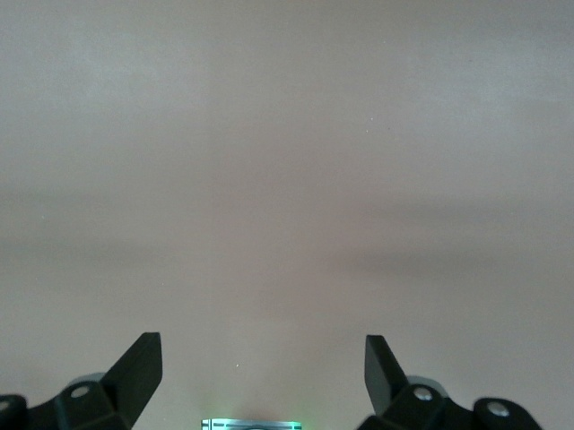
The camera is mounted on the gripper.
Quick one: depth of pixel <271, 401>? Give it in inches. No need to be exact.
About 26 inches

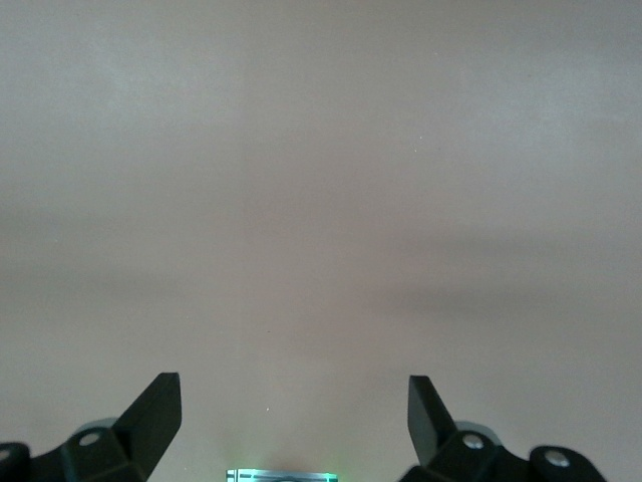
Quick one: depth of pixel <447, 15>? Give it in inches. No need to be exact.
About 20 inches

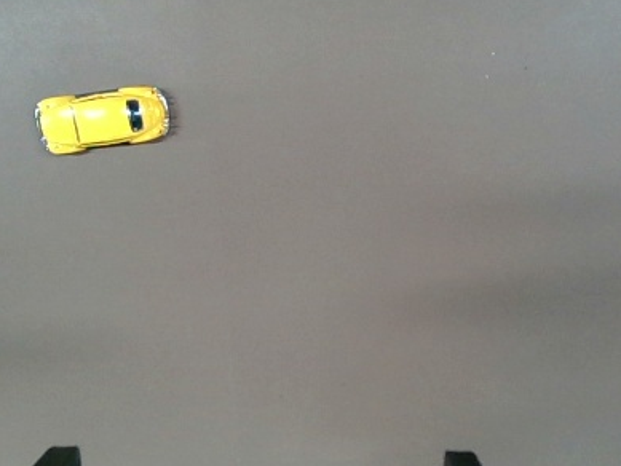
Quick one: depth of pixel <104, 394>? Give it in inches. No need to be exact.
About 23 inches

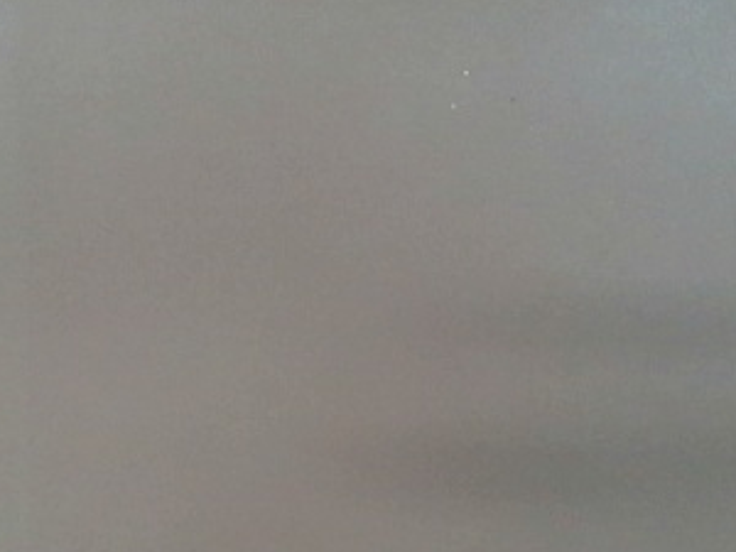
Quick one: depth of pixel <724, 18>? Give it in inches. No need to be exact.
About 22 inches

